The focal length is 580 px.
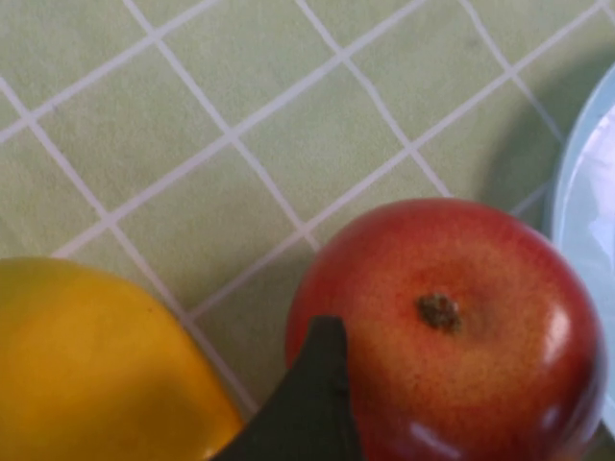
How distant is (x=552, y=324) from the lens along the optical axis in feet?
0.39

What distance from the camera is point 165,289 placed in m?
0.19

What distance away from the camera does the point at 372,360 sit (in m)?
0.12

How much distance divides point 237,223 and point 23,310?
76 mm

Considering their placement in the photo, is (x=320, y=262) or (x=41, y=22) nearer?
(x=320, y=262)

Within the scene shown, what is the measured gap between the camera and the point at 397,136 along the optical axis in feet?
0.67

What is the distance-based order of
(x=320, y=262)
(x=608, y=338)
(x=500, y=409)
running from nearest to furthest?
(x=500, y=409), (x=320, y=262), (x=608, y=338)

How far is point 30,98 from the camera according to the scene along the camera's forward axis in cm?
18.8

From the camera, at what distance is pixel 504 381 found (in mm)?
115

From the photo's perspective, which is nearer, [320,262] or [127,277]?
[320,262]

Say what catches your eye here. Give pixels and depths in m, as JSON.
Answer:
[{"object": "apple", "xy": [452, 327], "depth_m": 0.120}]

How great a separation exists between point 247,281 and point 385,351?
82 millimetres

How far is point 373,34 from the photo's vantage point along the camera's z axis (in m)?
0.21

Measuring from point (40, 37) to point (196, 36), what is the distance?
0.164 ft

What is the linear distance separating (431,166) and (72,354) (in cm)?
13.3

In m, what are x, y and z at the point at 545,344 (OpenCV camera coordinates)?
(0.049, 0.021, 0.118)

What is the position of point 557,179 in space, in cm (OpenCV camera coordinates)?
(8.6, -2.0, 19.7)

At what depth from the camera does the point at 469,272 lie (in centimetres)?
12.4
